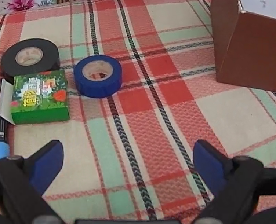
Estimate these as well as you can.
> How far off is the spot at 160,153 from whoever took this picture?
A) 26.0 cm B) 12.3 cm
A)
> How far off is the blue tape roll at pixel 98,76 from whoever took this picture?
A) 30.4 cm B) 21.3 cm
A)
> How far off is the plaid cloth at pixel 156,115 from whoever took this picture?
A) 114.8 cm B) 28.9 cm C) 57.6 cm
B)
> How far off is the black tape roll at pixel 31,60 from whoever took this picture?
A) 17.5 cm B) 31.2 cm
B)
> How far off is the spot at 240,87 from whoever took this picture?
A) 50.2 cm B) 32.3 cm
B)
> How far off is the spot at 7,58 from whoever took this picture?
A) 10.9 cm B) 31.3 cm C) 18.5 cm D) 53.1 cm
B)
